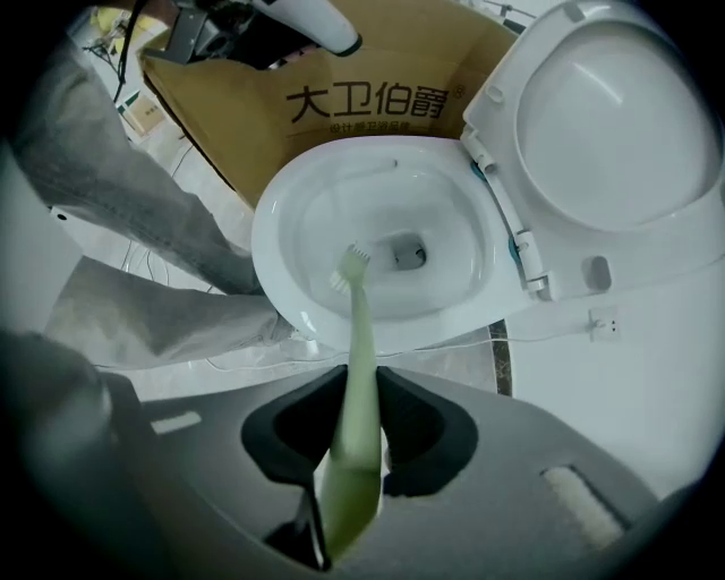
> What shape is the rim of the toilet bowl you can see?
Roughly oval
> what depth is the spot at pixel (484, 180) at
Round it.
25 centimeters
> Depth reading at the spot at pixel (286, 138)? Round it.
29 centimeters
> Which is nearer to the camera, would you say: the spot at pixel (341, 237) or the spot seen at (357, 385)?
the spot seen at (357, 385)
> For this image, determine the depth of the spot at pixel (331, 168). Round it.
27 centimeters
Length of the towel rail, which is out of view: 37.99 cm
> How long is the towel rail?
The towel rail is 37.99 cm long.
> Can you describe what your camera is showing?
A gripper holds a pale green brush over an open white toilet, with a big cardboard box behind it and a person's legs in grey trousers on the left.
